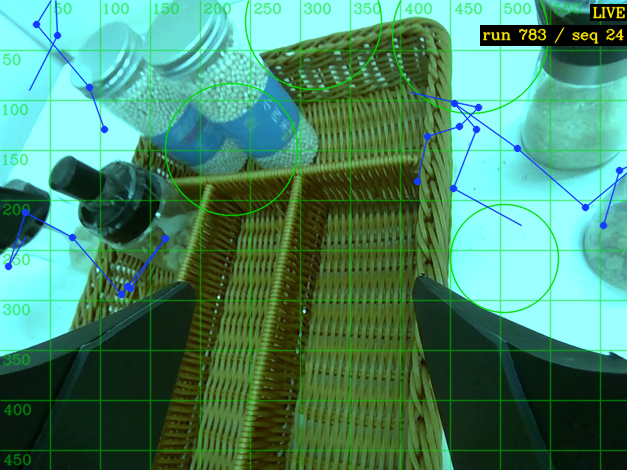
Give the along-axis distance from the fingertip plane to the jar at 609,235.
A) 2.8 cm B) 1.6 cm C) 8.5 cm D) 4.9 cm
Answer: D
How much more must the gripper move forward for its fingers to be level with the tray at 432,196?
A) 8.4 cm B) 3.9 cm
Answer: A
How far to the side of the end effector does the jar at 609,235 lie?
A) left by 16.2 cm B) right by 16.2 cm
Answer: B
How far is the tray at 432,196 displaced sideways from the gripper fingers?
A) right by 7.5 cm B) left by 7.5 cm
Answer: A
